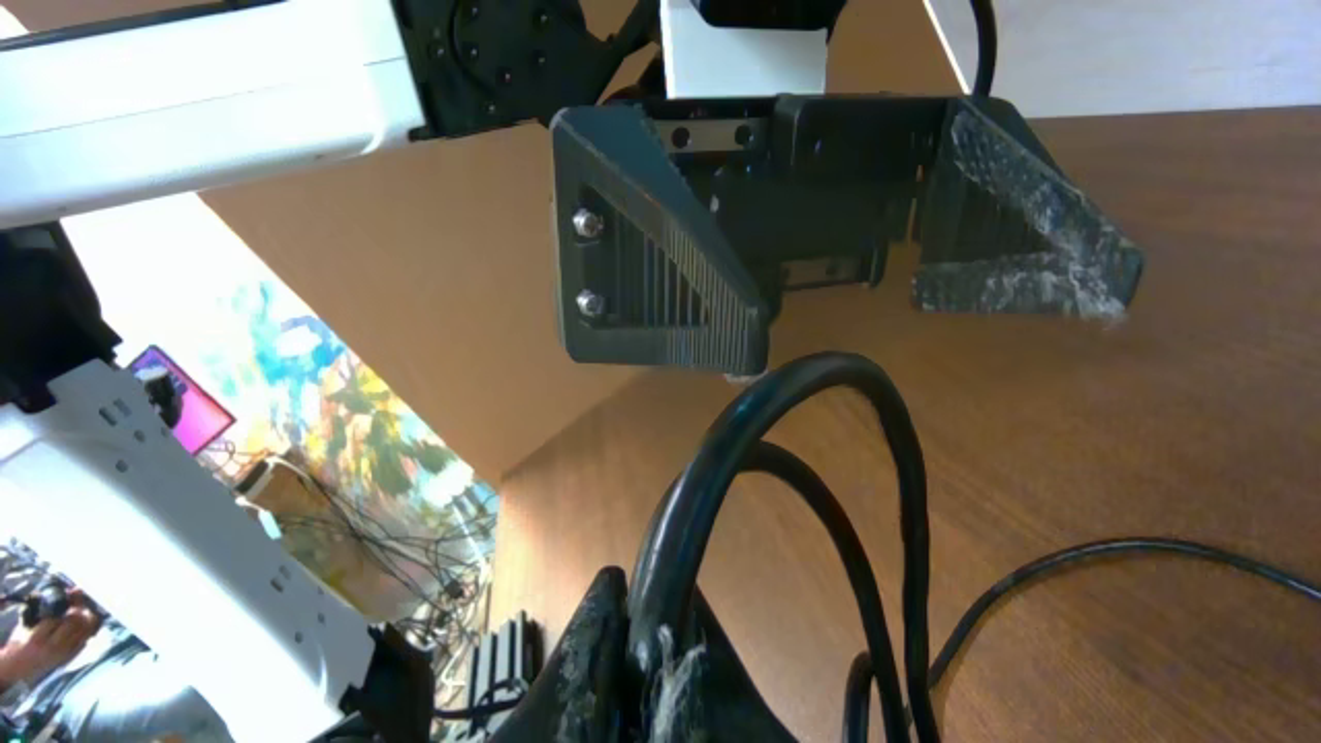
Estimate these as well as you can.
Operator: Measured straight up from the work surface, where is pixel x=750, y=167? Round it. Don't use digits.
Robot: twenty-eight centimetres
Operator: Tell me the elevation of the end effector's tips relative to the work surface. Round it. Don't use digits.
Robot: twenty-six centimetres
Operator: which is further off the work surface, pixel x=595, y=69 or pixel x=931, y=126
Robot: pixel x=595, y=69
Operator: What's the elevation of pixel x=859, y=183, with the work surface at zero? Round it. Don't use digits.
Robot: twenty-five centimetres
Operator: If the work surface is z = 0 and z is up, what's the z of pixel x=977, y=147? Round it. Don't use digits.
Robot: twenty-five centimetres
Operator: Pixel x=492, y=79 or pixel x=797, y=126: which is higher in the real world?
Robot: pixel x=492, y=79
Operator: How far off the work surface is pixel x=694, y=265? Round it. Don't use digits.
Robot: twenty-eight centimetres
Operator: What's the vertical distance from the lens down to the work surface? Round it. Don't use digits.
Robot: thirty-two centimetres
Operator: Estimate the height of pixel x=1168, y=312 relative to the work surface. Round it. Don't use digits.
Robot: zero centimetres
